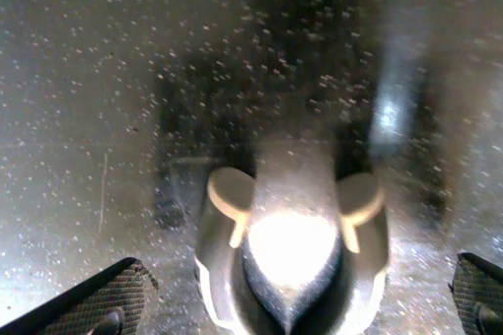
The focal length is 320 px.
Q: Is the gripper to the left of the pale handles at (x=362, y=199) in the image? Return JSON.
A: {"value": true}
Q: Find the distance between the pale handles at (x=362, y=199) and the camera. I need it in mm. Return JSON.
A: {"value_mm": 84}
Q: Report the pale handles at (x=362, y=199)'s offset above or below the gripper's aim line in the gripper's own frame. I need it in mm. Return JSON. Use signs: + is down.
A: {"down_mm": -28}
